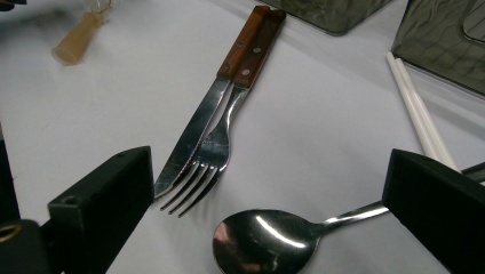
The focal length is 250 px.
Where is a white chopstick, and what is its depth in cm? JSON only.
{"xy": [435, 148], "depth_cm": 13.7}
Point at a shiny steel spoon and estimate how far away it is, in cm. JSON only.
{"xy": [264, 241], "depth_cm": 11.2}
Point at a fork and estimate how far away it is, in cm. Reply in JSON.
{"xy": [204, 174], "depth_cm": 15.0}
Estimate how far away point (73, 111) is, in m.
0.207
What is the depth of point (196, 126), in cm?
16.9
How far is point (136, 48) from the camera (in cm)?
24.8
